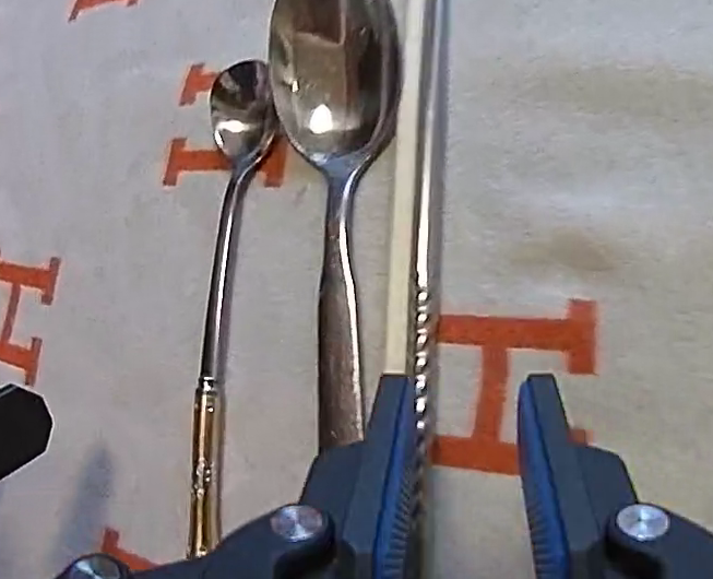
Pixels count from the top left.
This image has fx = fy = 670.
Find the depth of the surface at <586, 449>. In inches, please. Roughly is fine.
~4 in
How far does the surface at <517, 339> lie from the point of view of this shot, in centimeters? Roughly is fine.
~15 cm
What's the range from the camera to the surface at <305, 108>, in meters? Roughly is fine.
~0.17 m
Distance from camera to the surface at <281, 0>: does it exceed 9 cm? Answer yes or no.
yes
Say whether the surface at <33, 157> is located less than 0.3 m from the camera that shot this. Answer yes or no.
yes
